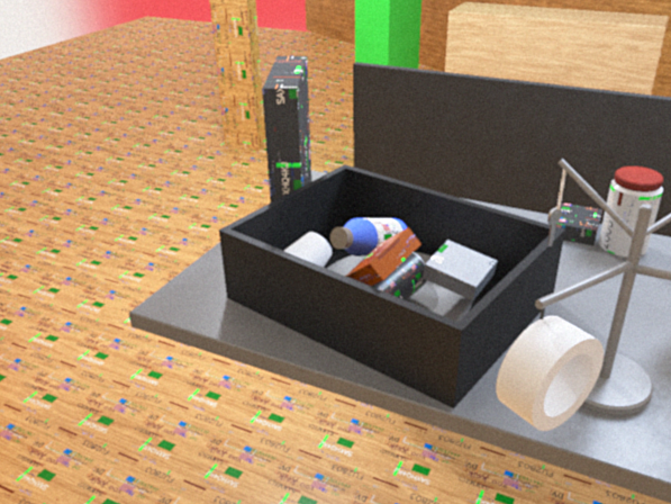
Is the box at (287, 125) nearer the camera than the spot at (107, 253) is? Yes
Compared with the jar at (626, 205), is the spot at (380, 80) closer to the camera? No
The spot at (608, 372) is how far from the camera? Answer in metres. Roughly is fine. 0.84
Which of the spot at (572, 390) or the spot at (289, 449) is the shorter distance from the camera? spot at (572, 390)
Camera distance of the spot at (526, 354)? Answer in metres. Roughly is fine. 0.68
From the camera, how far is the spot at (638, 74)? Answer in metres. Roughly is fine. 2.50
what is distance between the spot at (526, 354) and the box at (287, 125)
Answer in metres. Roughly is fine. 0.56
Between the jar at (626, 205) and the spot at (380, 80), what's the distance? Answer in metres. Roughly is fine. 0.68
